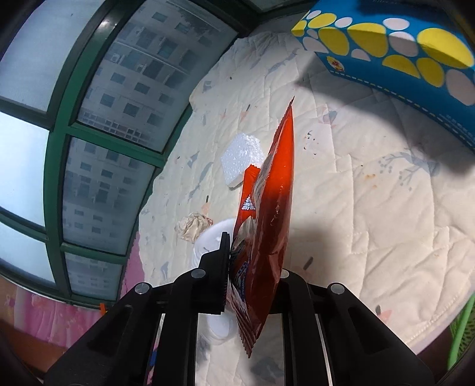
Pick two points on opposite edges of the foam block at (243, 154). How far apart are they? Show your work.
True size ≈ 7.0 cm
Endpoints: (223, 171), (259, 141)
Size in the image = √((259 − 223)² + (171 − 141)²) = 47 px
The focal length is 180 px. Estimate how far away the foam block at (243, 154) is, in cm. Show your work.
Depth = focal length × true size / size in the image = 180 × 7.0 / 47 = 26.8 cm
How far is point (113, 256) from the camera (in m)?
0.77
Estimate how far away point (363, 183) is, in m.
0.14
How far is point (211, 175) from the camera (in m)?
0.35
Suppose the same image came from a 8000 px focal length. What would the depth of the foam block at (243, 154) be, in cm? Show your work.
Depth = focal length × true size / size in the image = 8000 × 7.0 / 47 = 1191.5 cm
